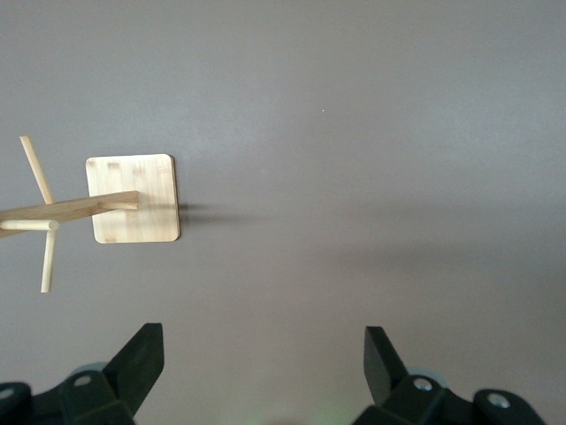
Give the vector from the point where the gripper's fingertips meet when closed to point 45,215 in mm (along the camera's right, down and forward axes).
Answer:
(-268, -63, 229)

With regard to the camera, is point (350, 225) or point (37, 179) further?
point (350, 225)

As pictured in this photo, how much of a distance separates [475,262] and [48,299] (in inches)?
32.59

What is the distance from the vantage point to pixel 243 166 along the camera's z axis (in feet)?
2.038

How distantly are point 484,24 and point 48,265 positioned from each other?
0.743 meters

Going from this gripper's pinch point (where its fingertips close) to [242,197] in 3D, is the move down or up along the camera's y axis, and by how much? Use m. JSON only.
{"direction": "up", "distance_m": 0.096}

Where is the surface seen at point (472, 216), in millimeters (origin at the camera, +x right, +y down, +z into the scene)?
(340, 0, 619)

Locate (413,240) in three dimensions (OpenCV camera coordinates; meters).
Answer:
(0.235, 0.044, 0.629)

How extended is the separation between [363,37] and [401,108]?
136 millimetres

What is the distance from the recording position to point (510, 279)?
633 mm

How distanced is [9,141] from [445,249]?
831 mm

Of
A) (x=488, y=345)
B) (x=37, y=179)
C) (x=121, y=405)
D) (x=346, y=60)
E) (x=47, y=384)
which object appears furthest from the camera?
(x=47, y=384)

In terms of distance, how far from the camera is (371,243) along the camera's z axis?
0.633 m

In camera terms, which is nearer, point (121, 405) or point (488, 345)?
point (121, 405)

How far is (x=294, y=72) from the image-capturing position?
23.36 inches

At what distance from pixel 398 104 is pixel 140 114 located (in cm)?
45.9

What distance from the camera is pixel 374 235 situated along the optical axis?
24.82 inches

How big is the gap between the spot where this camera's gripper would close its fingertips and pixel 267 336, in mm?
532

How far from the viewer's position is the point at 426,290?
25.28 inches

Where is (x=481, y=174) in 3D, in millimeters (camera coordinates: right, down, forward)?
(349, -74, 608)

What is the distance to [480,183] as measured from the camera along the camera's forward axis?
2.001 ft

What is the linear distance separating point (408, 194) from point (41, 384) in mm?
826

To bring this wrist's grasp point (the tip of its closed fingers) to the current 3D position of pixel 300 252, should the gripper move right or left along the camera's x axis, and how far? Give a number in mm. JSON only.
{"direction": "right", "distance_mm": 37}

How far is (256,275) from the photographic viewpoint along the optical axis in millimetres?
650

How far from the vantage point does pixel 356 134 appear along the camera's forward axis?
1.985ft

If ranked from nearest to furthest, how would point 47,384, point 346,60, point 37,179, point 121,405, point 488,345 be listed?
point 121,405 → point 37,179 → point 346,60 → point 488,345 → point 47,384

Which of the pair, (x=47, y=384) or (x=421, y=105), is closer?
(x=421, y=105)
